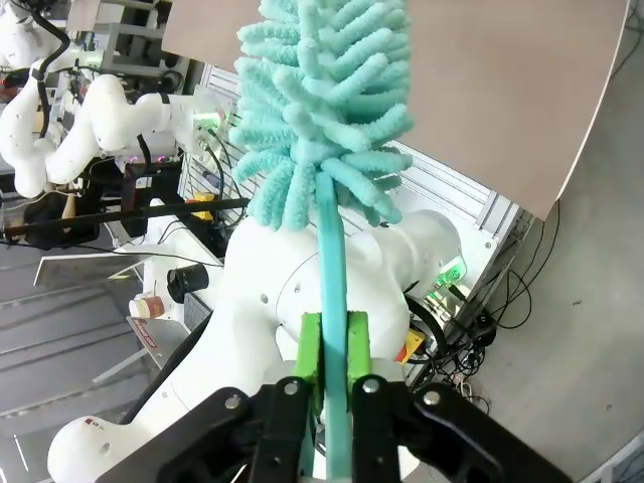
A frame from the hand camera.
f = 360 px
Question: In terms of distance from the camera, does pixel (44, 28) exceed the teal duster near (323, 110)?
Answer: Yes.

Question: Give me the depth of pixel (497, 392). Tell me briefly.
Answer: Looks like 56.0in.

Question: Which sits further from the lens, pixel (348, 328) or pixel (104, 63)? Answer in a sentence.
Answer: The more distant is pixel (104, 63).

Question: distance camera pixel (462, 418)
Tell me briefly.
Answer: 3.3in or so.

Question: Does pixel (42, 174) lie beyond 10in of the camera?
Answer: Yes.

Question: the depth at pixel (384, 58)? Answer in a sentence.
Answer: It's roughly 4.4in from the lens.

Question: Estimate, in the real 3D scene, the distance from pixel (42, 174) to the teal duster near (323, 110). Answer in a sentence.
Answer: That's roughly 43.6in.

